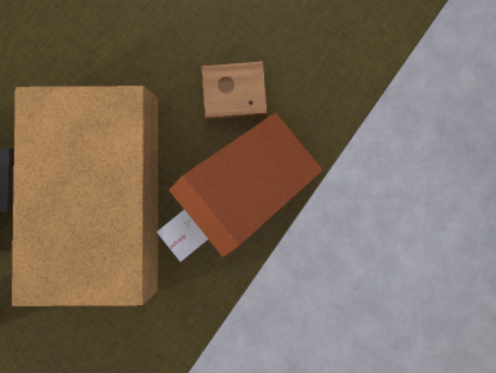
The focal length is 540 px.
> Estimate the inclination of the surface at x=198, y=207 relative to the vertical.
~42°
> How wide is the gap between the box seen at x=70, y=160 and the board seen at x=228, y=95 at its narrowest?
~57 millimeters
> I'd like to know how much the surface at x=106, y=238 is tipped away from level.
~0°
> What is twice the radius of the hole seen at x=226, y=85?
~20 millimeters
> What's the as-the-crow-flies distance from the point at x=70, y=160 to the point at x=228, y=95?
~194 millimeters
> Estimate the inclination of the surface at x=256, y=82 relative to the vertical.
~90°
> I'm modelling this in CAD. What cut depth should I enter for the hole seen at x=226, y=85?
~9 millimeters
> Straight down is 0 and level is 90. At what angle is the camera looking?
~2°
